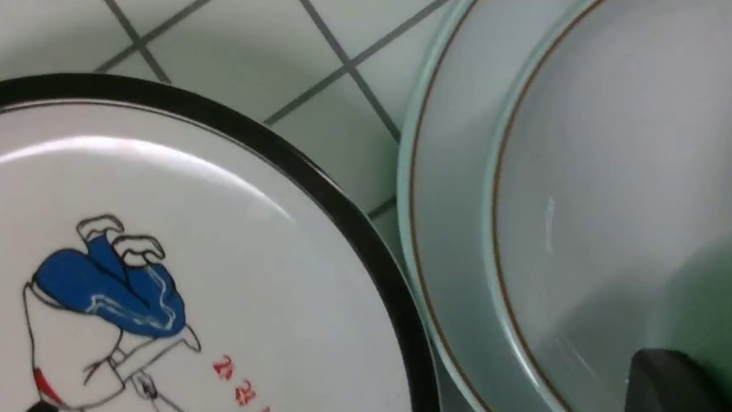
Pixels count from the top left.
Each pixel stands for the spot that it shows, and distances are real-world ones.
Question: Any idea how far point 261,147 is from point 115,166? Reply in plain English.
Answer: Around 1.7 in.

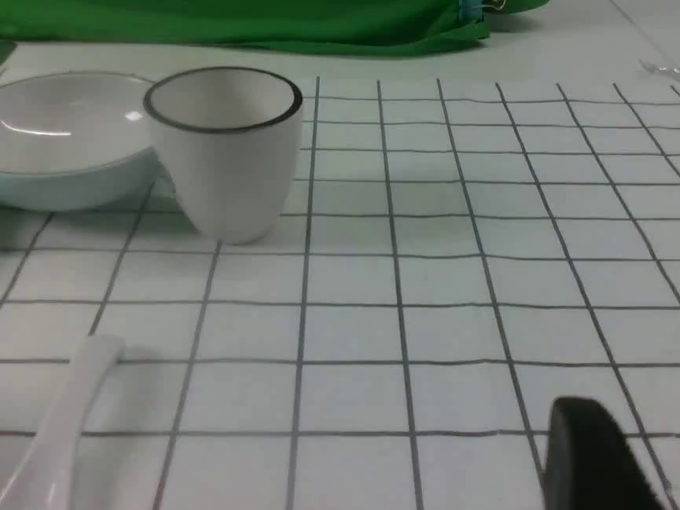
Question: Any idea how far point 79,182 is from point 666,446? Reply in plain English.
Answer: Around 11.7 in.

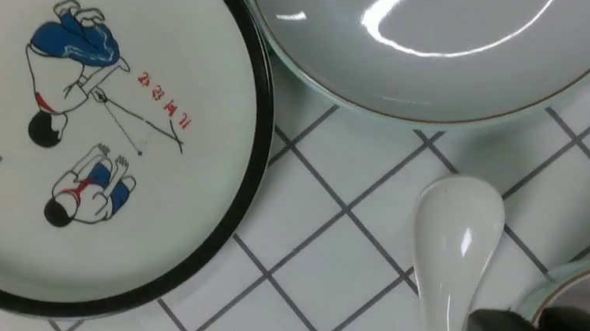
Question: Any idea how far point 38,48 is from point 470,7? Reply in plain English.
Answer: Around 7.8 in.

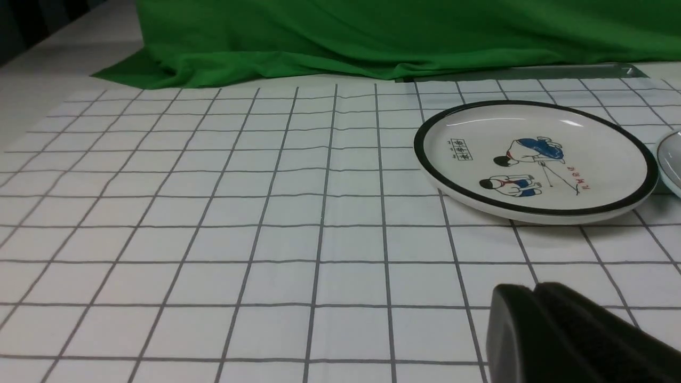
Question: Any idea how far point 605,63 is from point 445,172? Reply in plain English.
Answer: Around 13.8 in.

